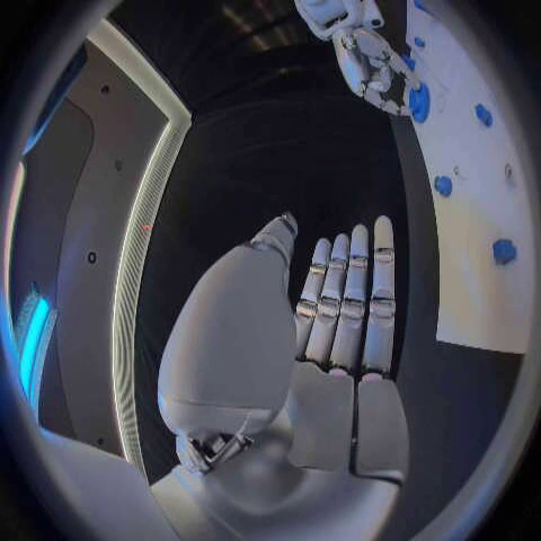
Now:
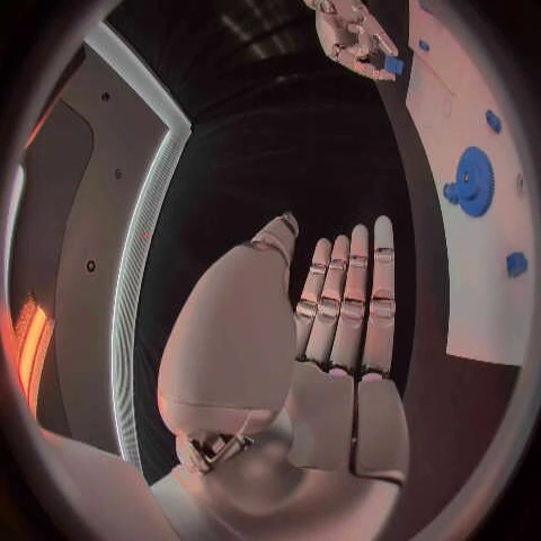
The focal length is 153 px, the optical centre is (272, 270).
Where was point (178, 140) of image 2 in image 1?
[178, 131]
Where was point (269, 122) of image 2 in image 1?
[270, 114]
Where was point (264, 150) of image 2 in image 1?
[264, 142]
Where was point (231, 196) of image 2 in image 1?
[231, 188]
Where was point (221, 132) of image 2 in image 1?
[221, 123]
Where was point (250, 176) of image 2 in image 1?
[250, 168]
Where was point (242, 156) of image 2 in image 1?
[243, 148]
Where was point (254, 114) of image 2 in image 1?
[254, 106]
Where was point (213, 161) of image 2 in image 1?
[213, 153]
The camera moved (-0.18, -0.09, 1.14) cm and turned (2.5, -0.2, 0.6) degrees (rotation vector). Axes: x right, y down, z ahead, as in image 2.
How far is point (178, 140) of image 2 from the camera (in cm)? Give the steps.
In image 1: (178, 131)
Lens distortion: too large to triangulate
Estimated depth ≈ 114.6 cm
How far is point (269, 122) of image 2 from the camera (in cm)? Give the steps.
In image 1: (270, 114)
Lens distortion: small
Without the rotation = (270, 114) rotated by (-2.5, 0.2, -0.6) degrees = (269, 127)
Shift in y = 127 − 122 = 5 px, too small to triangulate
Estimated depth ≈ 79.2 cm
